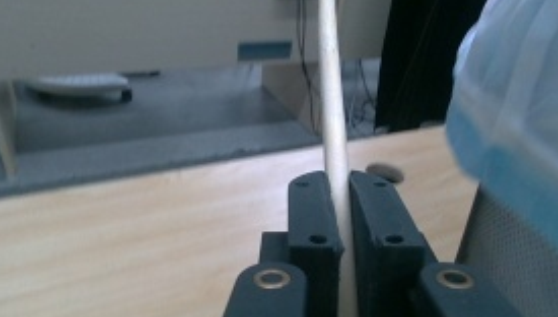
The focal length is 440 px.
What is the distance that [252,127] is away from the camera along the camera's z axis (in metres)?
1.931

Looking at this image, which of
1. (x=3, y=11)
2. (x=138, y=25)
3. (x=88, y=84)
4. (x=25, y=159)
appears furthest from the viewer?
(x=88, y=84)

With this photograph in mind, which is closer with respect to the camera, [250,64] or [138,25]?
[138,25]

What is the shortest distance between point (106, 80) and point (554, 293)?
195.9cm

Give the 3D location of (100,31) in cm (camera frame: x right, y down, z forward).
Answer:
(-54.1, -38.4, 137.8)

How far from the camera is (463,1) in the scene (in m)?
1.438

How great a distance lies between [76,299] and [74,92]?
1.720 meters

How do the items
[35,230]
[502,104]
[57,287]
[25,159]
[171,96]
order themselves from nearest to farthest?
[502,104], [57,287], [35,230], [25,159], [171,96]

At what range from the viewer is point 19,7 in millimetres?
1261

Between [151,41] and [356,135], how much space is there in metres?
0.905

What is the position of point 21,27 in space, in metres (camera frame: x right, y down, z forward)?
(-0.730, -0.370, 1.289)

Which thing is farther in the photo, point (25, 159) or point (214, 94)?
point (214, 94)

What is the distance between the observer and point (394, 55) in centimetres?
156.8

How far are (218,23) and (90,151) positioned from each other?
0.654 m

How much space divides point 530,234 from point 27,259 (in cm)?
37.9

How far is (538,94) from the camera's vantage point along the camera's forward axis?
171 mm

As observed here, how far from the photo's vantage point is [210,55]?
156.3cm

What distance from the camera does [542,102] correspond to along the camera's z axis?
0.170 m

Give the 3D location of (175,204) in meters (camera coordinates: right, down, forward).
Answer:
(-0.106, 0.047, 0.456)

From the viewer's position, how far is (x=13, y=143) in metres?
1.600

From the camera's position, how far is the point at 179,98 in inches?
83.26

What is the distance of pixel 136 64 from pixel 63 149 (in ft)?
1.473

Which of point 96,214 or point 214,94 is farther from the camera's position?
point 214,94
